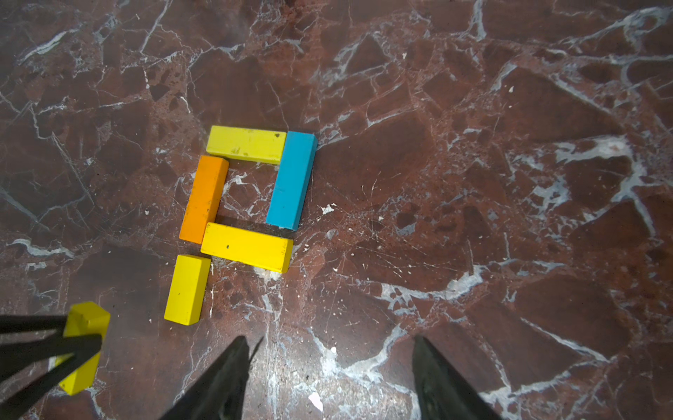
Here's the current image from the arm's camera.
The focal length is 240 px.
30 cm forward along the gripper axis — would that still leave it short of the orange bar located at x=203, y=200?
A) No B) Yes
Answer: A) No
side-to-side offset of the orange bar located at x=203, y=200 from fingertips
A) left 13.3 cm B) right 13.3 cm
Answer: A) left 13.3 cm
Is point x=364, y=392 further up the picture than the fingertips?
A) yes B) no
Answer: B) no
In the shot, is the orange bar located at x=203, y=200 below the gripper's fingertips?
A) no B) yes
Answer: A) no
